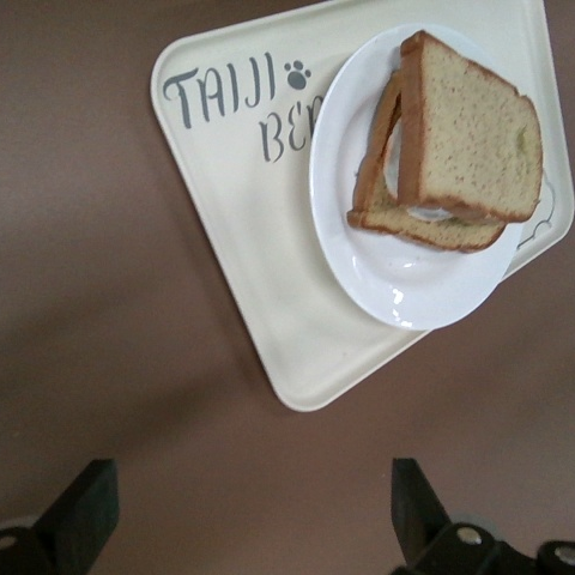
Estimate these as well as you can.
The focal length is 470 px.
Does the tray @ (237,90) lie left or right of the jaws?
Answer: Left.
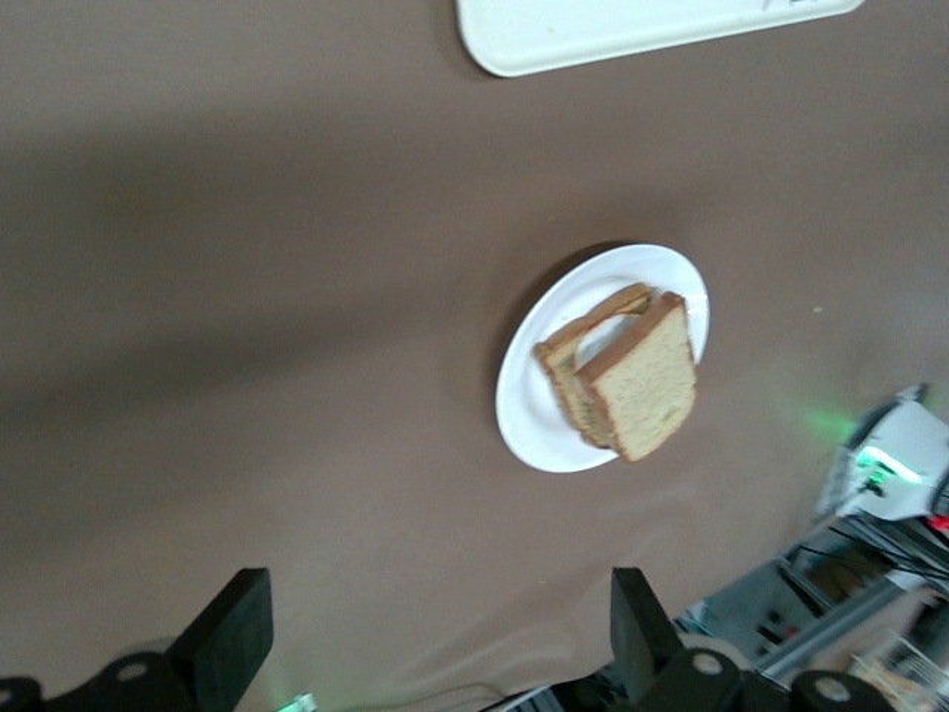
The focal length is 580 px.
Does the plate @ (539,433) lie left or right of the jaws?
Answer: Right.
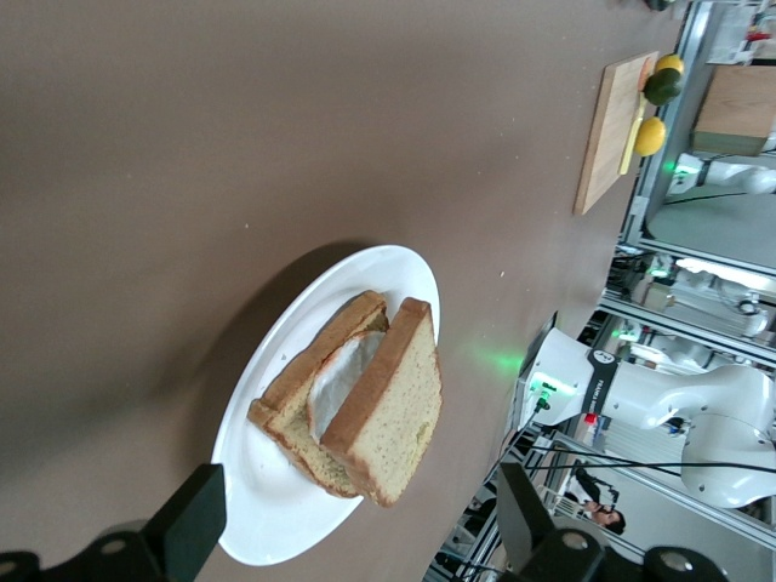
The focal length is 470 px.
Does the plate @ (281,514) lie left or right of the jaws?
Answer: Left.
